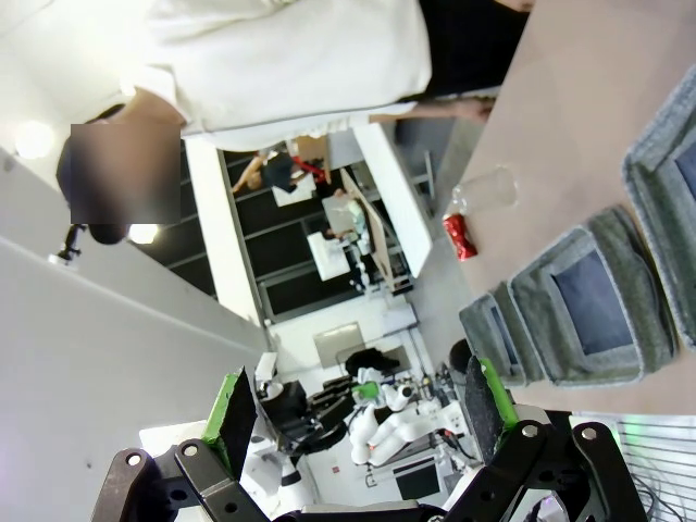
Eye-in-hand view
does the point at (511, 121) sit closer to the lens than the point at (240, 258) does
yes

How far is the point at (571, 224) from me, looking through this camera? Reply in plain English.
It's roughly 0.57 meters from the lens.

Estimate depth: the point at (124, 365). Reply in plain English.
That's 2.17 meters.

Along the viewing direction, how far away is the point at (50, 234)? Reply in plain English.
Looks like 1.79 meters.

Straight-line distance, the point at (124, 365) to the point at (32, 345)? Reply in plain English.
It's about 0.79 meters.

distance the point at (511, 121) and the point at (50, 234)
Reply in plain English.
The distance is about 2.25 meters.

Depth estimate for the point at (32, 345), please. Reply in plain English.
Its depth is about 1.43 meters.

